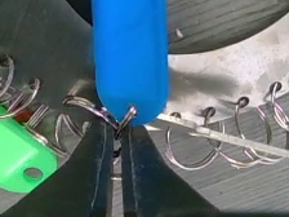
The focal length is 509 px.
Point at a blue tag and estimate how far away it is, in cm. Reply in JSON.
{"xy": [129, 31], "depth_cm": 12.4}
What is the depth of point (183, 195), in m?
0.090
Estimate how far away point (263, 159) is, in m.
0.181
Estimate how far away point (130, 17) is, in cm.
12.2
